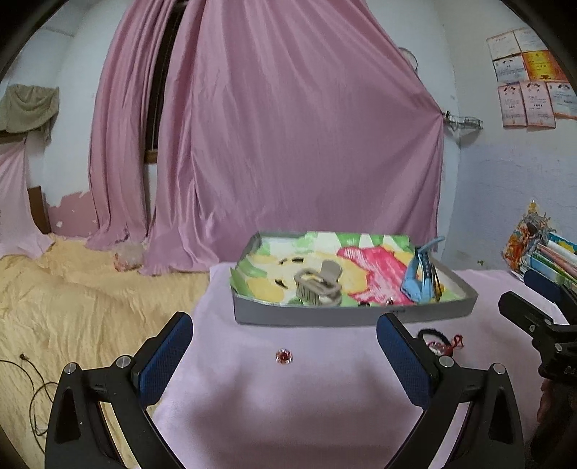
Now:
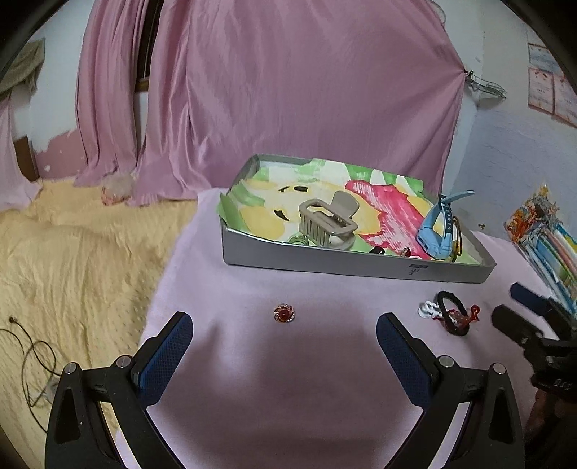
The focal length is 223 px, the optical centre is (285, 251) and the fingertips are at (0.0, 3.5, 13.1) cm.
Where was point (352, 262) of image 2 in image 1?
[339, 315]
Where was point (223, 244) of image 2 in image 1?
[234, 308]
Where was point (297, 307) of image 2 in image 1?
[294, 351]
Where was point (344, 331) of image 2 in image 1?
[334, 368]
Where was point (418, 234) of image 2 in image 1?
[402, 285]
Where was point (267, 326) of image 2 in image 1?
[271, 367]
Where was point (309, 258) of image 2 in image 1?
[304, 315]
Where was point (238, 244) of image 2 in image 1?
[246, 307]
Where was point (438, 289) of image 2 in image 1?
[419, 328]
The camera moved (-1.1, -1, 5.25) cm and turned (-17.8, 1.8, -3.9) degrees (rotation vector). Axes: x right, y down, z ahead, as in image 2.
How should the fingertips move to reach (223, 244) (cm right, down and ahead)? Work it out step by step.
In image 1: (234, 308)
Lens distortion: too large to triangulate
Depth ≈ 17.8 cm
Right of the camera ≈ -5.1 cm
Down from the camera ≈ -0.6 cm
From the fingertips = (right, down, depth) − fingertips = (-5.1, -0.6, 17.8) − (0.0, 3.5, 13.1) = (-5.1, -4.1, 4.7) cm
Between the fingers? no
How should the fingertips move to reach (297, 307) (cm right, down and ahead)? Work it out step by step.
In image 1: (294, 351)
Lens distortion: too large to triangulate
Depth ≈ 16.6 cm
Right of the camera = (x − centre x) × depth / focal length = (297 − 285) × 16.6 / 223 = 0.9 cm
Down from the camera = (y − centre y) × depth / focal length = (307 − 251) × 16.6 / 223 = 4.2 cm
From the fingertips = (right, down, depth) − fingertips = (0.9, 4.2, 16.6) − (0.0, 3.5, 13.1) = (0.9, 0.7, 3.5) cm
Between the fingers? no
